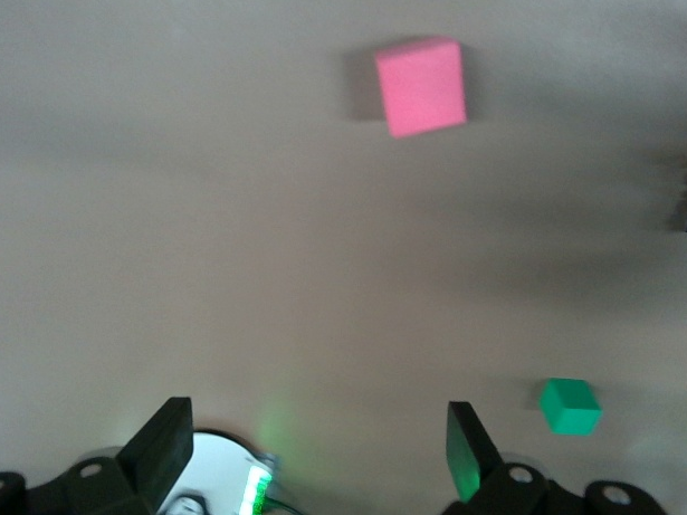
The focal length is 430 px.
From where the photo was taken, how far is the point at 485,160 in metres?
0.42

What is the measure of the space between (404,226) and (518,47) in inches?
7.52

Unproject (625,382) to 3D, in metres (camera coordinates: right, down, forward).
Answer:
(0.377, 0.168, 0.569)

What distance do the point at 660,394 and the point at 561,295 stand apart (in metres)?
0.24

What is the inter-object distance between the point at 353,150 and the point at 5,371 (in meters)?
0.56

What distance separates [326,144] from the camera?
41.3cm

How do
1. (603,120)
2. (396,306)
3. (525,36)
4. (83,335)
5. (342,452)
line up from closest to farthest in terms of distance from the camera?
(525,36)
(603,120)
(396,306)
(83,335)
(342,452)

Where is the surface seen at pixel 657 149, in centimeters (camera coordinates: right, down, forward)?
(30.0, -10.3, 40.8)

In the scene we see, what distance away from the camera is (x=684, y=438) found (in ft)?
2.05

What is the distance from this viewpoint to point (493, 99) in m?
0.39

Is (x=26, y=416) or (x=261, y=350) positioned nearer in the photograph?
(x=261, y=350)

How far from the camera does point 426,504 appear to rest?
0.73 meters

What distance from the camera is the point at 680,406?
59.1 cm

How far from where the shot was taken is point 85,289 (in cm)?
50.9

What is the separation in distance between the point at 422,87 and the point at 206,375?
17.84 inches

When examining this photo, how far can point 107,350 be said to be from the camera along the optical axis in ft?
1.83

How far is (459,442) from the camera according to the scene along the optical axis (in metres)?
0.14

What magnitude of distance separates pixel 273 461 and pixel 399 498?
0.23 metres

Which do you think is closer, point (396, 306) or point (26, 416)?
point (396, 306)

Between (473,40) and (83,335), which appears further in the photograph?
(83,335)

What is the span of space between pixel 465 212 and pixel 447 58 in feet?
0.56

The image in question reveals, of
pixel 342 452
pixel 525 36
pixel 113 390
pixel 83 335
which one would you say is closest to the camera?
pixel 525 36

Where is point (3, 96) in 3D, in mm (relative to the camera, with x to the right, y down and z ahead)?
(-310, -147, 397)
